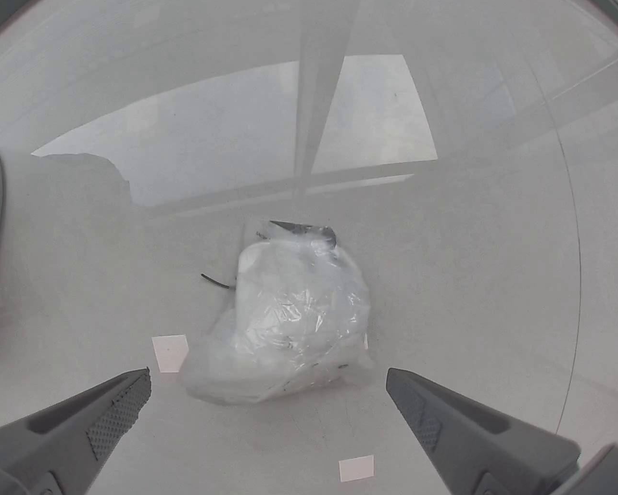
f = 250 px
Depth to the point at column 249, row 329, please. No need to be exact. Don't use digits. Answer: Twelve centimetres.
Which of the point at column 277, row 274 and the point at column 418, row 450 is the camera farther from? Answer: The point at column 418, row 450.
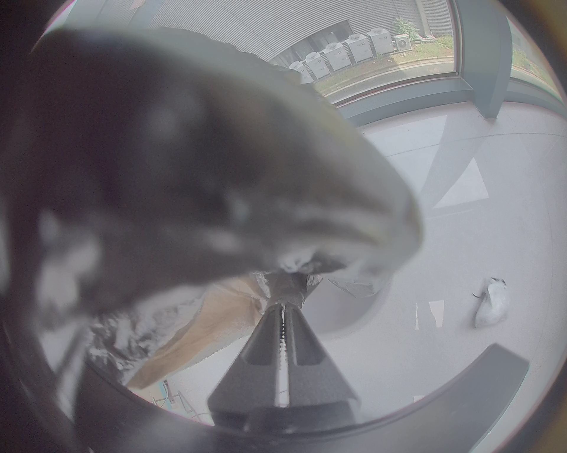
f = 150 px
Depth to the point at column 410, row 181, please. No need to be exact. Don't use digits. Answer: Thirty-two centimetres.
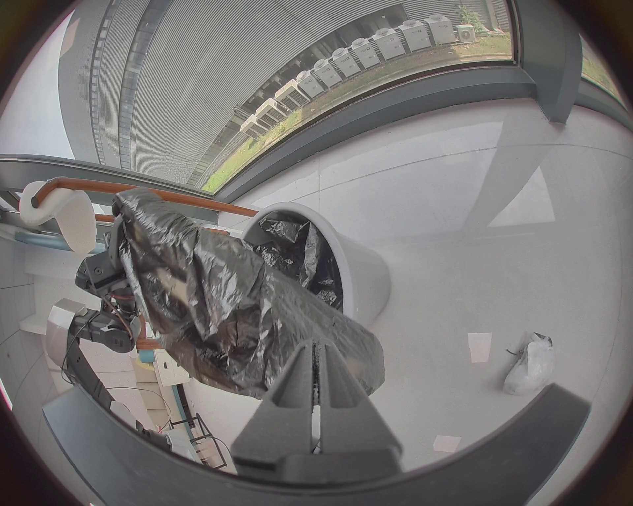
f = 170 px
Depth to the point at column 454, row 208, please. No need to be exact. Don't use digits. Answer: Twenty-seven centimetres.
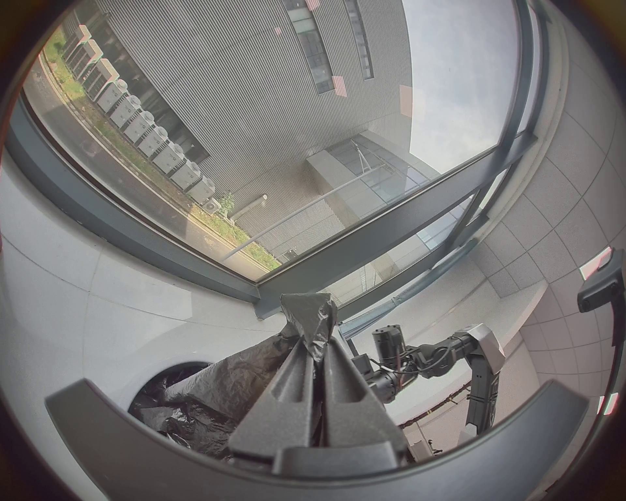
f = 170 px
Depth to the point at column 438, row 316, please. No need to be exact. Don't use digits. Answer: Two hundred forty-three centimetres.
